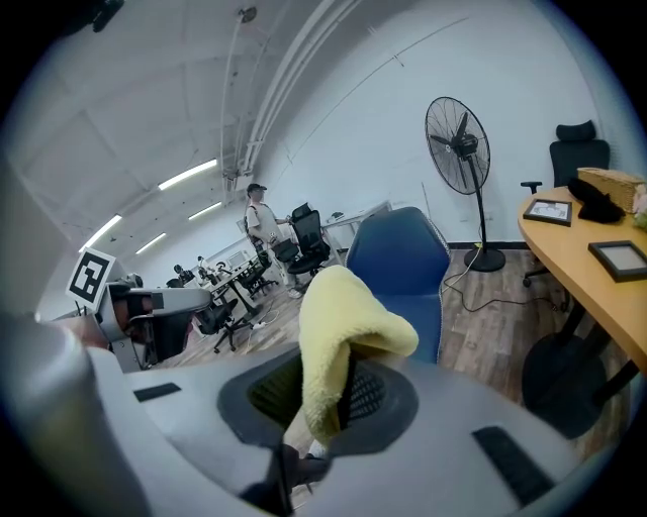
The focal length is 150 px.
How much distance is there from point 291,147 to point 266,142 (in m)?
1.052

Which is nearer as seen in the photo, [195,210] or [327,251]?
[327,251]

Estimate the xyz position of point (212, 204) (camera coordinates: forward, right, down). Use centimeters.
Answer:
(408.3, -355.5, -184.6)

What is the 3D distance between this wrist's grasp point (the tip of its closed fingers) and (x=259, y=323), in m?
2.046

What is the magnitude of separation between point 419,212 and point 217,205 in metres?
5.418

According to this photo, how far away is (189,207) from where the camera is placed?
374.1 cm

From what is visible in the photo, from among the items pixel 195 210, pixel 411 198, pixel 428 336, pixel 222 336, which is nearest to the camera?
pixel 428 336

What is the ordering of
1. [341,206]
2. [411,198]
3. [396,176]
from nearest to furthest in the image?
[411,198] < [396,176] < [341,206]

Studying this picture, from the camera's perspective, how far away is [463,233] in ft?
4.179

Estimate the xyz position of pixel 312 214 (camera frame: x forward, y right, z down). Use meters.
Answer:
(2.053, -0.157, -0.658)

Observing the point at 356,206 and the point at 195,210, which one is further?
the point at 195,210

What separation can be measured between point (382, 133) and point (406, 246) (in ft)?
5.175

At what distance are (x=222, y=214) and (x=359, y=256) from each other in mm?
5210

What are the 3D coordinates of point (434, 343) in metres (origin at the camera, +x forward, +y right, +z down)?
(0.421, 0.376, 0.280)

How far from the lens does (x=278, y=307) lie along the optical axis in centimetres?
211.4

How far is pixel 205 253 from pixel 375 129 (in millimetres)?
5223

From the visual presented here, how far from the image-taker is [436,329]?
46.0 cm

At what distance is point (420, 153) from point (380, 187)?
0.618 meters

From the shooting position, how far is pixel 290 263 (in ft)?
7.032

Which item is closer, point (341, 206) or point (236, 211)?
point (341, 206)

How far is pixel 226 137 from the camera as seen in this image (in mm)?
2420

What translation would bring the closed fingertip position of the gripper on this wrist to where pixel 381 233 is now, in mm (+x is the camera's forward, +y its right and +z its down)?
(530, 257, -177)

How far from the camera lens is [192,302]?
0.150 m

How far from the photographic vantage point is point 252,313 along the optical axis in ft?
7.271

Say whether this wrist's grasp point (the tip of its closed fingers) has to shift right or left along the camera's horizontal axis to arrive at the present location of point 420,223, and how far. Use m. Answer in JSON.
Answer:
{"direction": "right", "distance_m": 0.375}

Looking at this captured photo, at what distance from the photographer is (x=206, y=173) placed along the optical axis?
3.026 m

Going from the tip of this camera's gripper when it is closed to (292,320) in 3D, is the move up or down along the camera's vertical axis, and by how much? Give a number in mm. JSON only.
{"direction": "down", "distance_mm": 612}
